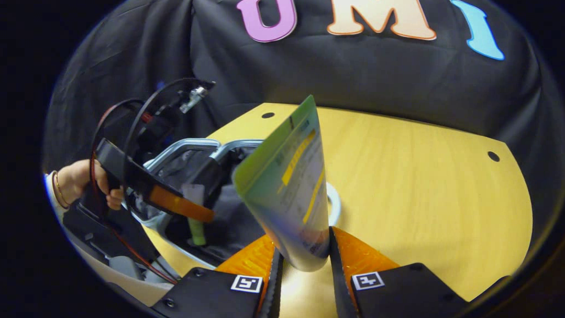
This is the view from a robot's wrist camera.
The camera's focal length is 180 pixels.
Now find how far the surface at (381, 76) is from the surface at (438, 54). -> 24.0 centimetres
Need to know the nearer one: the surface at (295, 155) or the surface at (381, 76). -> The surface at (295, 155)
Say the depth of the surface at (401, 106). -> 49.3 centimetres
80 centimetres: is the surface at (315, 75) farther than that from the camera? (yes/no) -> No
Tell me: the surface at (208, 183) or the surface at (381, 99), which is nearer the camera? -> The surface at (208, 183)
